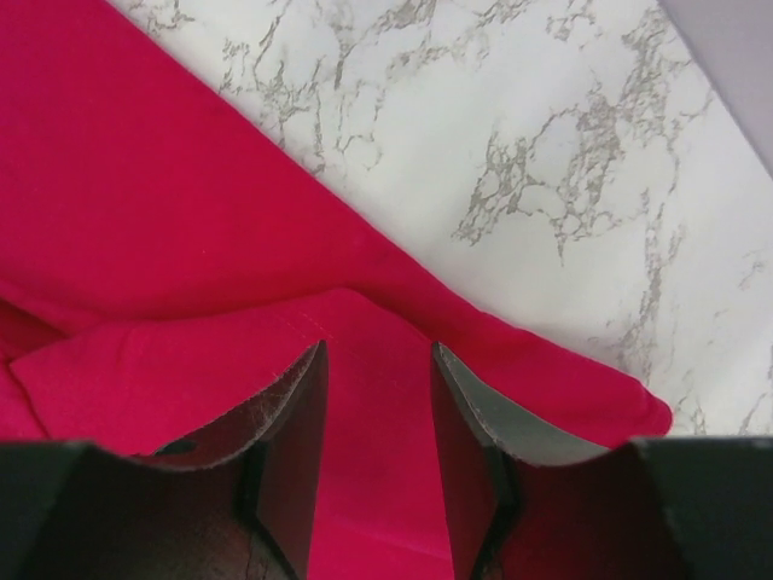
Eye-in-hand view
[INFO] range to the cloth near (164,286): 0.18 metres
[INFO] lateral move to align with the cloth: left: 0.08 metres
